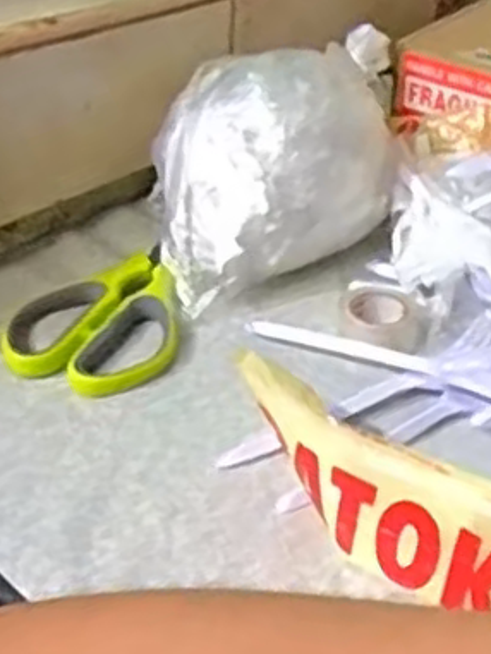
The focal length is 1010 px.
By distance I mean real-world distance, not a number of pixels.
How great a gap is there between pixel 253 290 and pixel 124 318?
6.8 centimetres

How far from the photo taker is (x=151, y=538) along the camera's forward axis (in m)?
0.39

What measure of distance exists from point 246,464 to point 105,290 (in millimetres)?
127

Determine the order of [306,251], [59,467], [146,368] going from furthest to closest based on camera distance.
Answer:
[306,251], [146,368], [59,467]

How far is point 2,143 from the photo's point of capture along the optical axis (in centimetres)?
49.9

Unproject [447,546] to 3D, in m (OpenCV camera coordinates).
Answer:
(0.070, 0.076, 0.349)

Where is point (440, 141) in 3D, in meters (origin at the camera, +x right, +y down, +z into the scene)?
(0.117, -0.111, 0.593)

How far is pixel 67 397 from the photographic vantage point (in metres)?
0.45

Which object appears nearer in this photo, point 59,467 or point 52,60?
point 59,467

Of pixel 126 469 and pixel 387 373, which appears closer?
pixel 126 469

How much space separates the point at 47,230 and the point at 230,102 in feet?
0.41

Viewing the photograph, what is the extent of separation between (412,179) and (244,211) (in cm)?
10.6

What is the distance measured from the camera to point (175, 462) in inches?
16.72

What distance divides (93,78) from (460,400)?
249 mm

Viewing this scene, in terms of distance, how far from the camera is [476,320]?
47.5 centimetres

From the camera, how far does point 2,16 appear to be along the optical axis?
492 mm

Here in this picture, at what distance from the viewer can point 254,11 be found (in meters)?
0.60

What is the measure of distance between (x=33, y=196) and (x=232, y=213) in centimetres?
10.5

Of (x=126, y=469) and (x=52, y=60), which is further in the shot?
(x=52, y=60)

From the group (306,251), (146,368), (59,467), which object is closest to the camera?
(59,467)

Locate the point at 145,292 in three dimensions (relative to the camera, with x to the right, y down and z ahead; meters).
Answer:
(-0.049, -0.017, 0.506)

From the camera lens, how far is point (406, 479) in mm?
350

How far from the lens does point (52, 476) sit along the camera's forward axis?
41.4cm
